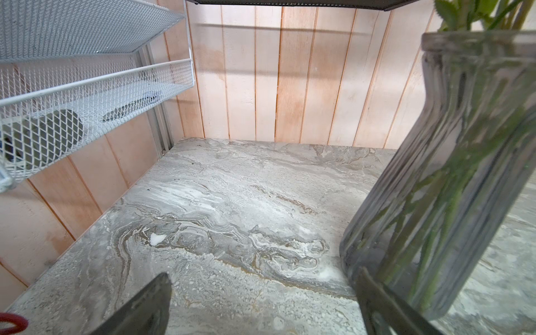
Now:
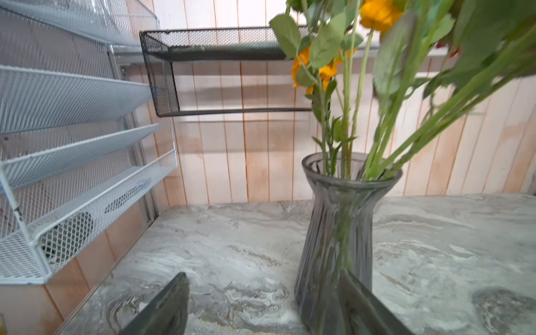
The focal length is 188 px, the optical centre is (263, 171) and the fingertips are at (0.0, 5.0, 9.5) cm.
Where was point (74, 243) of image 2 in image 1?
[53, 148]
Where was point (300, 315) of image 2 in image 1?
[348, 274]
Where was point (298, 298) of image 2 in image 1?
[350, 253]
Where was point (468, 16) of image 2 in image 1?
out of view
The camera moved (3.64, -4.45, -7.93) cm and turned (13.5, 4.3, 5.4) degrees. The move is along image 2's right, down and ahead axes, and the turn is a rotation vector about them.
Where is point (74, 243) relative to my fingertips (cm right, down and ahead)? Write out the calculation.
Match in image 1: (53, 148)
Lens distortion: small
Without the rotation = (53, 148) rotated by (-13.5, -4.3, -5.4) degrees = (16, 215)
Disparity in x = 16 - 74 = -58 px
Pixels from centre = 16 - 263 = -247 px
Depth = (focal length * move right - pixels from centre * move ahead) / disparity = (188 * 3.64 - (-247) * (-7.93)) / (-58) = (684.32 - 1958.71) / (-58) = -1274.39 / (-58) = 22.0 cm
Right of the camera: about -22.3 cm
Down from the camera: about 7.9 cm
From the fingertips = (right, down, depth) - fingertips = (-22.3, 7.9, 22.0) - (0.0, 5.0, 9.5) = (-22.3, 2.9, 12.5) cm
Between the fingers? no
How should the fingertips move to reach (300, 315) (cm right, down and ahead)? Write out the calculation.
Match in image 1: (348, 274)
Lens distortion: small
Without the rotation = (348, 274) rotated by (-13.5, -4.3, -5.4) degrees = (357, 326)
Disparity in x = 357 - 300 = 57 px
Pixels from centre = 357 - 263 = 94 px
Depth = (focal length * move right - pixels from centre * move ahead) / disparity = (188 * 3.64 - 94 * (-7.93)) / 57 = (684.32 - (-745.42)) / 57 = 1429.74 / 57 = 25.1 cm
Right of the camera: about 5.0 cm
Down from the camera: about 18.0 cm
From the fingertips = (right, down, depth) - fingertips = (5.0, 18.0, 25.1) - (0.0, 5.0, 9.5) = (5.0, 13.0, 15.6) cm
Between the fingers? no
